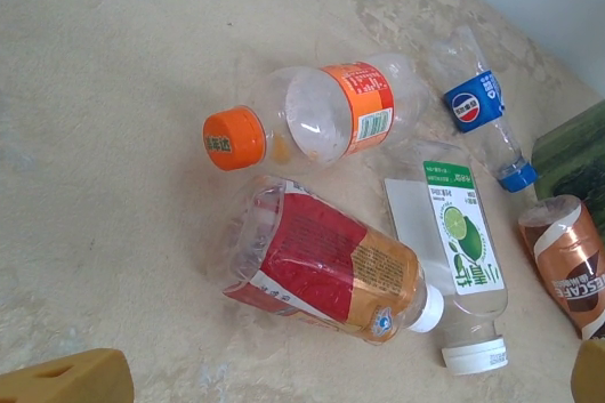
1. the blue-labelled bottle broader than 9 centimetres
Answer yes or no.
No.
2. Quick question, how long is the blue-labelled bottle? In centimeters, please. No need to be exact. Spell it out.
Sixteen centimetres.
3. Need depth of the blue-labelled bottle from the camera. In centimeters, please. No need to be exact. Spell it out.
Forty centimetres.
